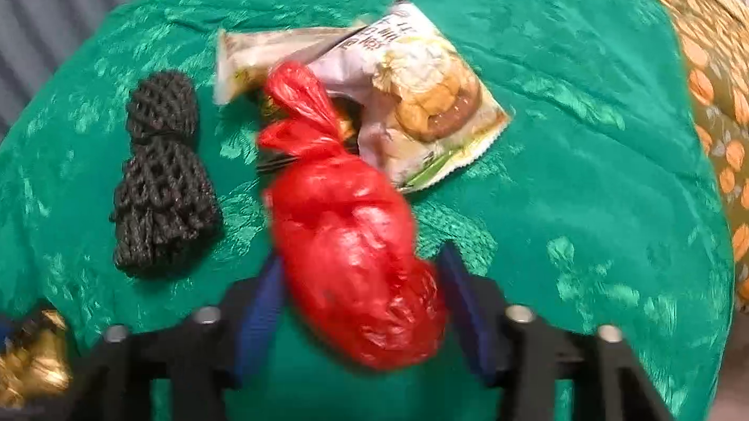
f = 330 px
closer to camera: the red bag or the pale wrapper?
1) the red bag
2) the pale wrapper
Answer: 1)
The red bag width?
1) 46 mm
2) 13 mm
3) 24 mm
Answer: 1)
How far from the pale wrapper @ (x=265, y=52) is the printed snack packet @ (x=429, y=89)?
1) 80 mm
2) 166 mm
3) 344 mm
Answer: 1)
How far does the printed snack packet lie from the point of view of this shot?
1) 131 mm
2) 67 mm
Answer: 1)
